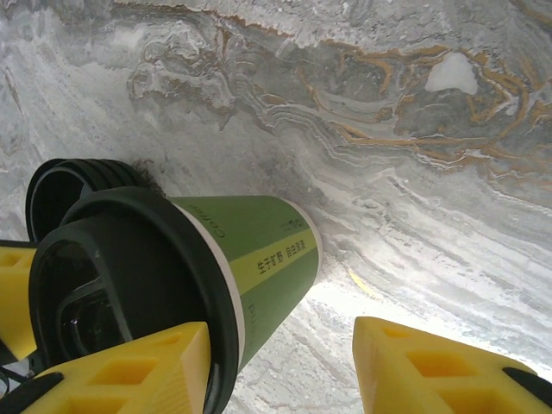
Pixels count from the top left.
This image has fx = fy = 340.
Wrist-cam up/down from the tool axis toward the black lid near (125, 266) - up
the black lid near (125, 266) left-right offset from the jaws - left 4.0 cm
